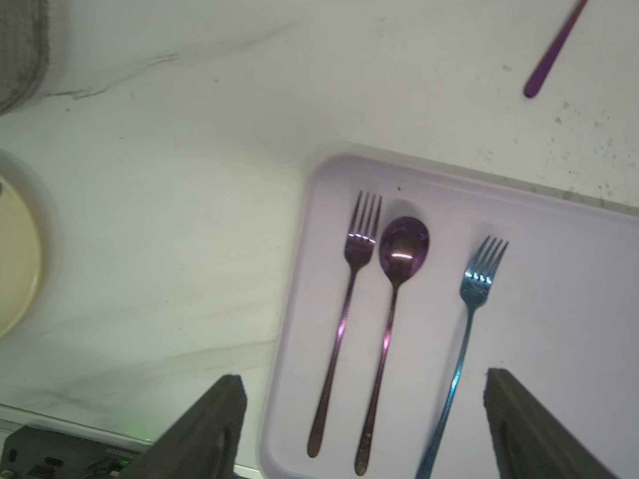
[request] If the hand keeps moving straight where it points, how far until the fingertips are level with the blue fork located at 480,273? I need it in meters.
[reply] Approx. 0.135 meters
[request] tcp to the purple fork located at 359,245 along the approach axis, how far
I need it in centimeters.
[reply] Approx. 14.2 centimeters
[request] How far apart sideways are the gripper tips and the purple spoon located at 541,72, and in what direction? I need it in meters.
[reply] 0.158 meters right
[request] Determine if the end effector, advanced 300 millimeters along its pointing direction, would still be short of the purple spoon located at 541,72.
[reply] No
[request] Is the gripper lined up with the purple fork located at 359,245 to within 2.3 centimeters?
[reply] No
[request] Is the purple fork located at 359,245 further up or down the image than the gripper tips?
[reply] Up
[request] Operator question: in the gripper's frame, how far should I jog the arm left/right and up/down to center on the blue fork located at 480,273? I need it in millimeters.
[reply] 111 millimeters right, 62 millimeters down
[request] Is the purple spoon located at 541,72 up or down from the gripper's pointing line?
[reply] Up
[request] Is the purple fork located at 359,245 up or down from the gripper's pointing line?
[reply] Down
